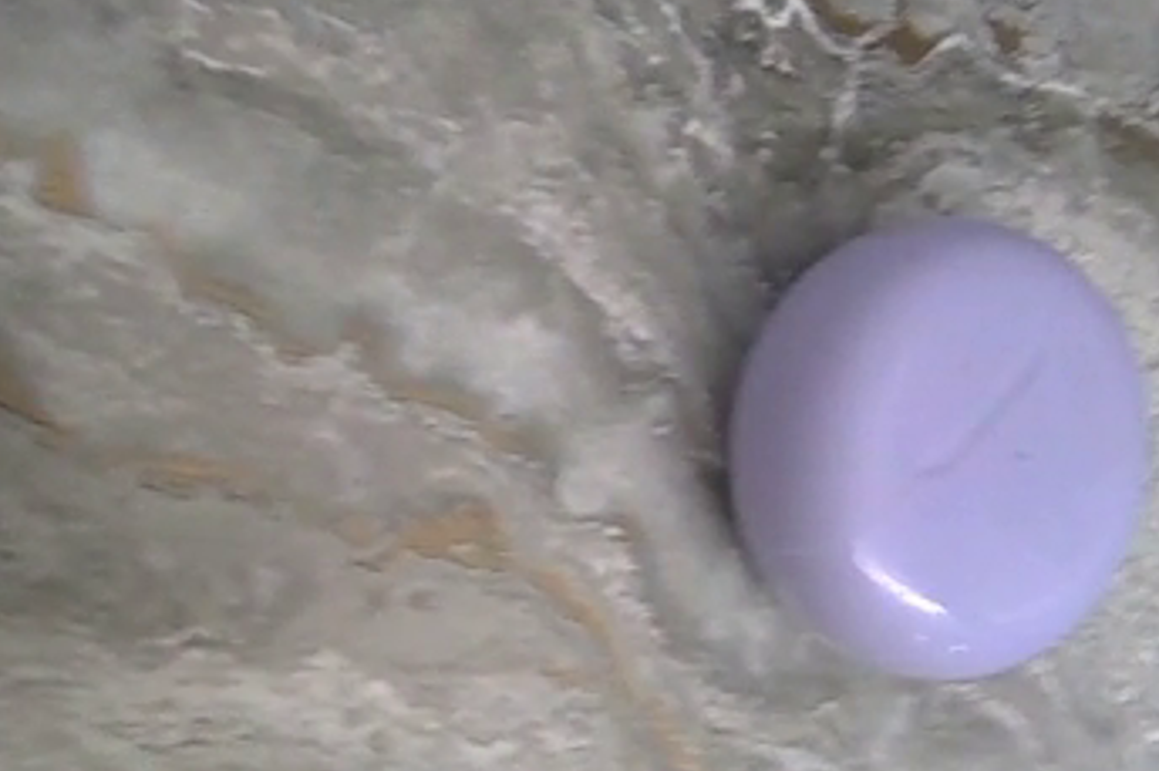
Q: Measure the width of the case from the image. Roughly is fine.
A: 2 inches
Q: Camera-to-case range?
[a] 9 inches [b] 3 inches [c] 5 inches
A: c
